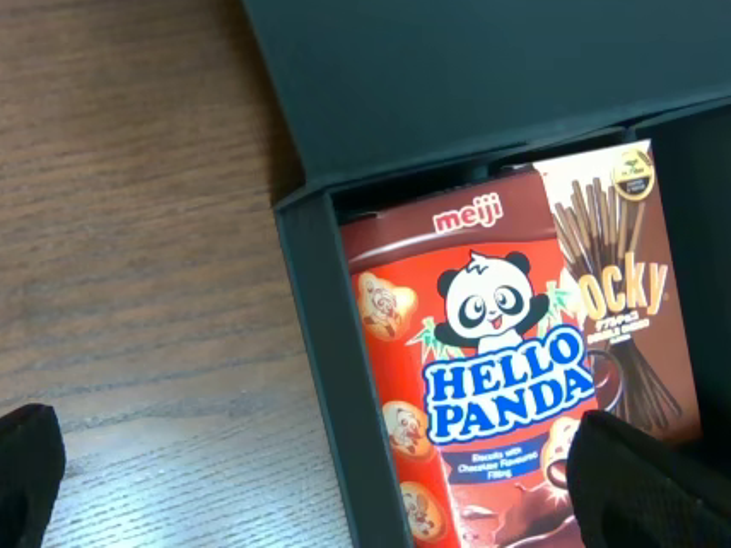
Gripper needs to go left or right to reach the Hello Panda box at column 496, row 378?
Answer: Going by the photo, right.
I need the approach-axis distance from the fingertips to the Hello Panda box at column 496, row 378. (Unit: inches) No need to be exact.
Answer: About 3 inches, forward only.
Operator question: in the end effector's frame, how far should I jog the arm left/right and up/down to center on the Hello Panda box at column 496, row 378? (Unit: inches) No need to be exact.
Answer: It's 2 inches to the right and 2 inches down.
